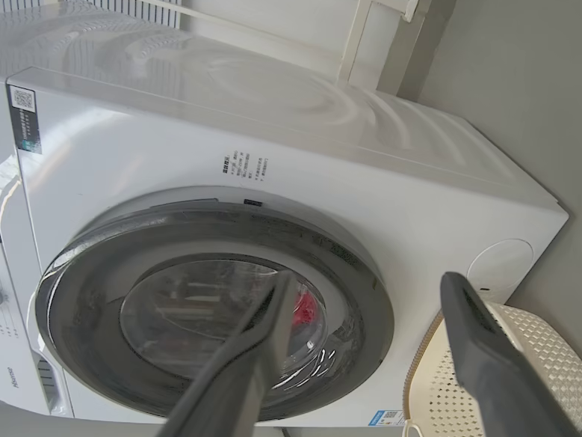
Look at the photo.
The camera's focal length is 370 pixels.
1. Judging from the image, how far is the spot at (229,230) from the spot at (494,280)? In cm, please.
42.4
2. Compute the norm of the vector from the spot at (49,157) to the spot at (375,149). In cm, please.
37.2
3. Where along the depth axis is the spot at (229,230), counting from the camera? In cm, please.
43.2
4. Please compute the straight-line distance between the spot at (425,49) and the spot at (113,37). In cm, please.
88.9
